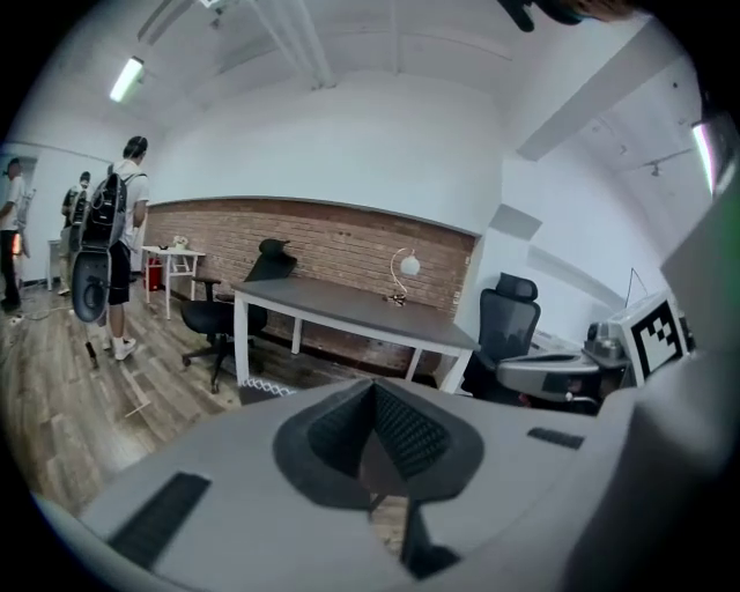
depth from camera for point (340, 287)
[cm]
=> 132.4 cm
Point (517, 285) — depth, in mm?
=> 1026 mm
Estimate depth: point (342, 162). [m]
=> 1.215 m
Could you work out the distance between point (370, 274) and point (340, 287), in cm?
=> 28.1 cm
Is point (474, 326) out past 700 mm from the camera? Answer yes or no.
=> yes
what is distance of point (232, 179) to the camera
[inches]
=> 52.4 in
